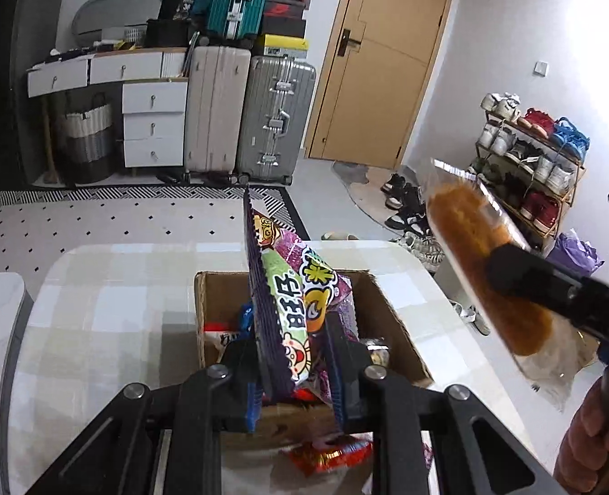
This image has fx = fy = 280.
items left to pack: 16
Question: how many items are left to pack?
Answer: there are 16 items left to pack.

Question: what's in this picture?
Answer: a black gripper is holding a colourful snack bag over an open box on a checked tablecloth, in a room with suitcases, a door and a shoe rack.

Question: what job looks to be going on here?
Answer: moving packaged snacks

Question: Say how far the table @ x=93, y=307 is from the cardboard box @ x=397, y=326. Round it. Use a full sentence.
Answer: The distance from the table @ x=93, y=307 to the cardboard box @ x=397, y=326 is 0.4 m.

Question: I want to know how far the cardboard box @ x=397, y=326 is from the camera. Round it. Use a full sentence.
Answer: Measured from the camera, the cardboard box @ x=397, y=326 is 0.3 m away.

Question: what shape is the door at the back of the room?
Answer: it's a tall rectangle.

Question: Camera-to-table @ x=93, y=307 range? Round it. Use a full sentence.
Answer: By my estimate, the table @ x=93, y=307 is 0.3 m from the camera.

